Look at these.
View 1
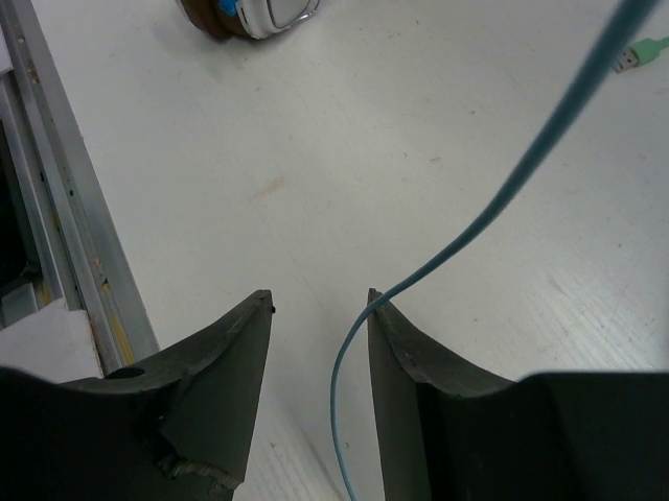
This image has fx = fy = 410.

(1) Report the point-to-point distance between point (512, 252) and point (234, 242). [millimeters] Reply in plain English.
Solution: The real-world distance between point (512, 252) and point (234, 242) is approximately 166 millimetres.
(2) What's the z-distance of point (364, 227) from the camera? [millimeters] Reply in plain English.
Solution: The estimated depth of point (364, 227) from the camera is 250 millimetres.
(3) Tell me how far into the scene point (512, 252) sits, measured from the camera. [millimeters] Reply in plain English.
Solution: Relative to the camera, point (512, 252) sits at a depth of 232 millimetres.
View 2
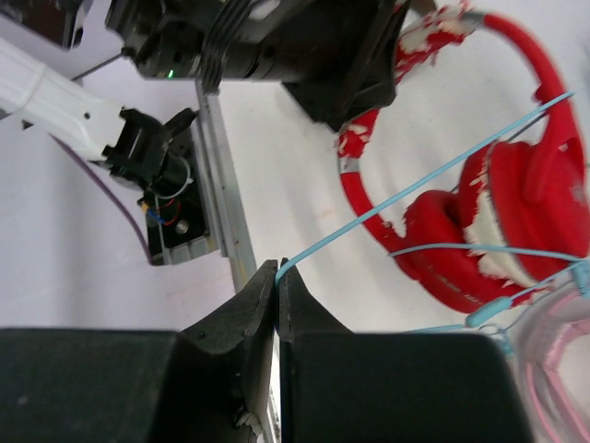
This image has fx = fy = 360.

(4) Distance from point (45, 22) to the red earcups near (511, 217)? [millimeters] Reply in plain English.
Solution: The distance from the red earcups near (511, 217) to point (45, 22) is 236 millimetres.
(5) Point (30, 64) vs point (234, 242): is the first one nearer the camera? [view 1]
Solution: no
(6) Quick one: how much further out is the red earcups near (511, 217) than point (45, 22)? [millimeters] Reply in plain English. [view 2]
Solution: Measured from the camera, the red earcups near (511, 217) sit behind point (45, 22) by 57 millimetres.
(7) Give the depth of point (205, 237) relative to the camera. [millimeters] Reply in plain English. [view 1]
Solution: From where the picture was taken, point (205, 237) is about 262 millimetres away.
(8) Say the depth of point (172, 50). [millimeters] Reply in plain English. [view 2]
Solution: Seen from the camera, point (172, 50) lies at a depth of 154 millimetres.
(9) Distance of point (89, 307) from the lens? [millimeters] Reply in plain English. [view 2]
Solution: The distance from the camera to point (89, 307) is 531 millimetres.
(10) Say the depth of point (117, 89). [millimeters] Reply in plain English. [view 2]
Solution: Judging by eye, point (117, 89) is 639 millimetres from the camera.
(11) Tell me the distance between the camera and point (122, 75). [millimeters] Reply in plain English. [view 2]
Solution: Point (122, 75) has a depth from the camera of 645 millimetres.
